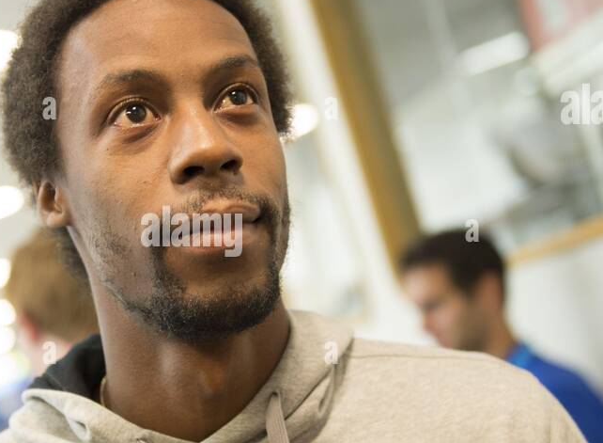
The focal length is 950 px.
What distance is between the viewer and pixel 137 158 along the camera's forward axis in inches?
30.0

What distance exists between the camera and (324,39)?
8.89 ft

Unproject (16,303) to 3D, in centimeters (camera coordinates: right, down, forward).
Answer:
(-52, 15, 168)

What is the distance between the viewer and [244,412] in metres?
0.80

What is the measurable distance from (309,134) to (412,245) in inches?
31.5

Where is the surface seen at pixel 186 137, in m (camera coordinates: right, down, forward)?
(-0.09, -0.07, 0.74)

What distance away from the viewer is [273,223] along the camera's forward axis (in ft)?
2.49

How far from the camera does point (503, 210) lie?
7.85ft

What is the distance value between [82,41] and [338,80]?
6.30ft

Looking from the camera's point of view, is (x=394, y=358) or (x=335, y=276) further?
(x=335, y=276)

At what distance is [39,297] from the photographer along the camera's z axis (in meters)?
1.62

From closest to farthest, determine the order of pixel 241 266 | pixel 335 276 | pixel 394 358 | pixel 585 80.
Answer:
1. pixel 241 266
2. pixel 394 358
3. pixel 585 80
4. pixel 335 276

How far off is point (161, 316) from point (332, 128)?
2.08 metres

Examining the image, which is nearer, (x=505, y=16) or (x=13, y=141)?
(x=13, y=141)

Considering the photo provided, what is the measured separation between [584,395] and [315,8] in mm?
1344

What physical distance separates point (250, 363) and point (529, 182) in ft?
5.11

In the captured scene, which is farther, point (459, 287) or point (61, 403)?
point (459, 287)

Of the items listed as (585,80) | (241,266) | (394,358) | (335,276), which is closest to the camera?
(241,266)

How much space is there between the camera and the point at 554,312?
7.40 ft

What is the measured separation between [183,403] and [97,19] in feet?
1.15

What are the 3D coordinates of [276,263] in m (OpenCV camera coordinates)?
(-0.02, 0.03, 0.75)

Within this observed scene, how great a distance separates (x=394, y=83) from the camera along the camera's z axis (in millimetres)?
2670

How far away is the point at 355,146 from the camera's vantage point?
2739mm
